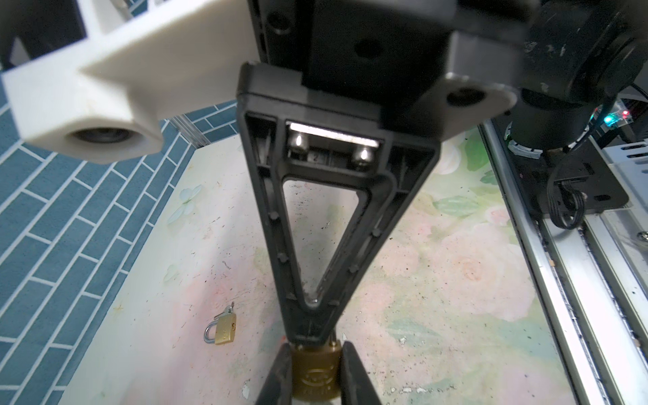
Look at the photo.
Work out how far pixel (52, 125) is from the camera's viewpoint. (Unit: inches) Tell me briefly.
The camera is 2.8 in from pixel (52, 125).

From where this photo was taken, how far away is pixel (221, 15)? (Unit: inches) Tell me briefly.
It's about 2.4 in away.

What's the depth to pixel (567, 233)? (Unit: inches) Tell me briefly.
Pixel (567, 233) sits about 8.9 in away.

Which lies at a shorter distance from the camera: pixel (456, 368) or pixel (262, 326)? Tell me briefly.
Pixel (456, 368), by the look of it.

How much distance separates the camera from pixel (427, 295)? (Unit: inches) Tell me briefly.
Approximately 9.8 in.

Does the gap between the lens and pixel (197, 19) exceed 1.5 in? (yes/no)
Yes

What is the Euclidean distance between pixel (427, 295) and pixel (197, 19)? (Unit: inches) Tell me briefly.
approx 10.8 in

